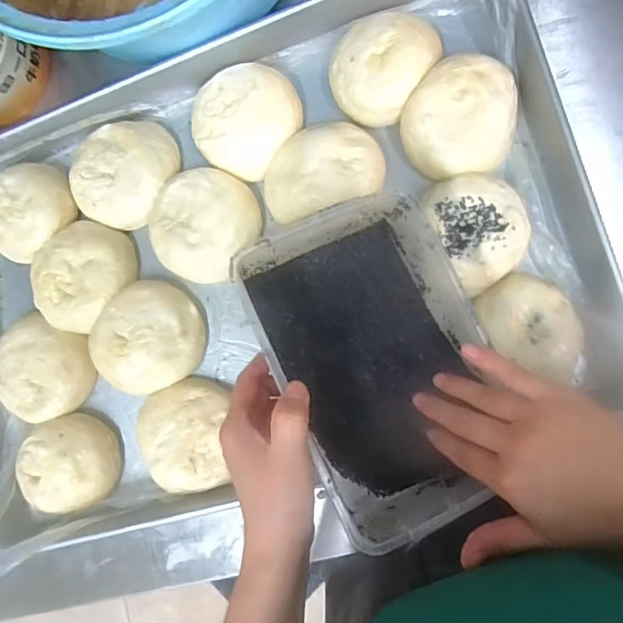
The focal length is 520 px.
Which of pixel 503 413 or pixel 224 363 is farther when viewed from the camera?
pixel 224 363

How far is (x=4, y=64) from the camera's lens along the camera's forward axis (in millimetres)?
504

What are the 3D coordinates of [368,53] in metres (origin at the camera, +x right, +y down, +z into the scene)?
(0.049, -0.220, 0.440)

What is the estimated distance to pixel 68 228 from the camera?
1.694ft

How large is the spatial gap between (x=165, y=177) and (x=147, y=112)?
2.87 inches

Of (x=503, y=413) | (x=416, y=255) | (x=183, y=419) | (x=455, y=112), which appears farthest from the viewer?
(x=183, y=419)

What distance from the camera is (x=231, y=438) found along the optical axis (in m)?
0.330

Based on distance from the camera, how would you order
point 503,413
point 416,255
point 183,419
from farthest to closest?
1. point 183,419
2. point 416,255
3. point 503,413

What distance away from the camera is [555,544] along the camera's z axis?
29.0cm

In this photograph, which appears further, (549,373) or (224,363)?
(224,363)

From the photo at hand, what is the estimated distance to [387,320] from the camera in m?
0.385

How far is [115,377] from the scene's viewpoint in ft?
1.585

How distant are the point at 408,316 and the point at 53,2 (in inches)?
18.97

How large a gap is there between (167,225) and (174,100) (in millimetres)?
131

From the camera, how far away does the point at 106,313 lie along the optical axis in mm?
488

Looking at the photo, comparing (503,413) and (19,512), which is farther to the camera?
(19,512)

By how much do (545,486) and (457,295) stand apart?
0.129 m

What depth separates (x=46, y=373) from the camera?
0.503m

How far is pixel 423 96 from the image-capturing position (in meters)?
0.431

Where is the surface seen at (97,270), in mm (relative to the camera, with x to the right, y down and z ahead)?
(-206, -39, 497)

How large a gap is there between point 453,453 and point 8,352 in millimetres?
428

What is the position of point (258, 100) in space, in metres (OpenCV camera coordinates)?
(-0.048, -0.190, 0.465)

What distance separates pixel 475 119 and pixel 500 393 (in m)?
0.227
